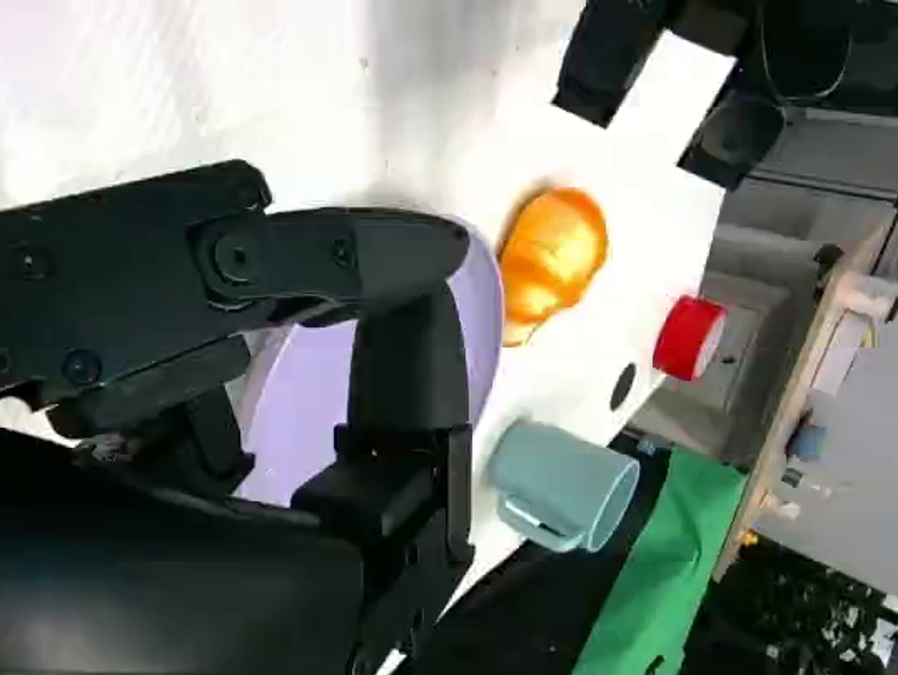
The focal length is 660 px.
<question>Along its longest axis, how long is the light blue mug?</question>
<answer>12.0 centimetres</answer>
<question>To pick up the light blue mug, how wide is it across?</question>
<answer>8.5 centimetres</answer>
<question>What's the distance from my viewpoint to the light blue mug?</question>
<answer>48.2 centimetres</answer>
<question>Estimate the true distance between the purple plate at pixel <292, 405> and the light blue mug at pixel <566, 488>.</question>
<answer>25.8 centimetres</answer>
